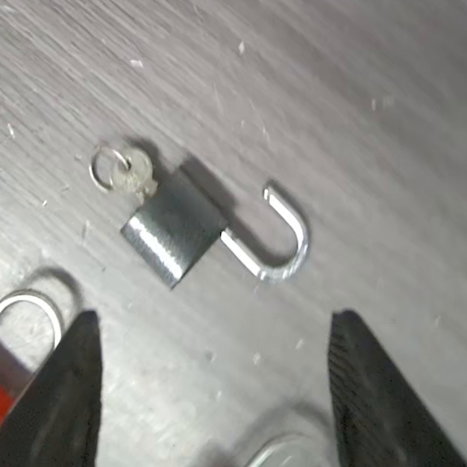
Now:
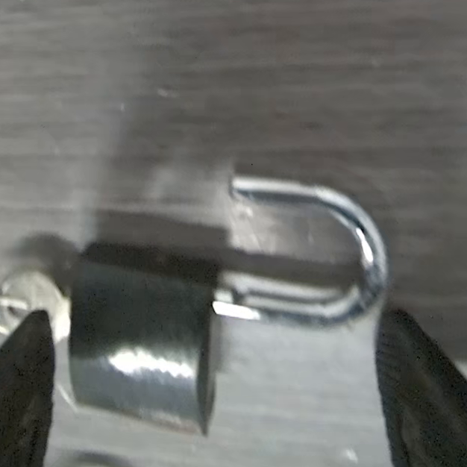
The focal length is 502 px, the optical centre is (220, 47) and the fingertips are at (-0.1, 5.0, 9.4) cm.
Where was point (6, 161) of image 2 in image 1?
[170, 101]
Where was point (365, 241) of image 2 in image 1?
[297, 255]
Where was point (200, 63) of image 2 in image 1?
[288, 133]
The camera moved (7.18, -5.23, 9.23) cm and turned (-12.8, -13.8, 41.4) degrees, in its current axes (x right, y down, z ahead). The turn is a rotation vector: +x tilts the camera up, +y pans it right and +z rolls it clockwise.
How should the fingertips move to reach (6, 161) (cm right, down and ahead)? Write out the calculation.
Match in image 1: (170, 101)
Lens distortion: small
Without the rotation = (170, 101) rotated by (12.8, 13.8, -41.4) degrees = (291, -25)
Parallax in x = 291 - 6 = 285 px
Pixels from centre = 291 - 220 = 71 px
Depth = (focal length * move right - pixels from centre * move ahead) / parallax = (502 * 7.18 - 71 * 9.23) / 285 = (3604.36 - 655.33) / 285 = 2949.03 / 285 = 10.3 cm
Right of the camera = (x - centre x) * depth / focal length = (6 - 220) * 10.3 / 502 = -4.4 cm
Down from the camera = (y - centre y) * depth / focal length = (161 - 47) * 10.3 / 502 = 2.3 cm
Offset = (right, down, depth) - fingertips = (-4.4, 2.3, 10.3) - (-0.1, 5.0, 9.4) = (-4.3, -2.7, 0.9) cm
Between the fingers? no
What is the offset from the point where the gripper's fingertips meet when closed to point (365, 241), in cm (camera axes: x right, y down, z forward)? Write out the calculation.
Match in image 1: (297, 255)
Lens distortion: small
Without the rotation = (297, 255) rotated by (12.8, 13.8, -41.4) degrees = (499, 6)
Parallax in y = 6 - 241 = -235 px
Pixels from centre = 6 - 47 = -41 px
Depth = (focal length * move down - pixels from centre * move ahead) / parallax = (502 * (-5.23) - (-41) * 9.23) / (-235) = (-2625.46 - (-378.43)) / (-235) = -2247.03 / (-235) = 9.6 cm
Right of the camera ~ 2.8 cm
Down from the camera ~ 3.5 cm
Offset = (right, down, depth) - fingertips = (2.8, 3.5, 9.6) - (-0.1, 5.0, 9.4) = (2.9, -1.5, 0.2) cm
Between the fingers? maybe
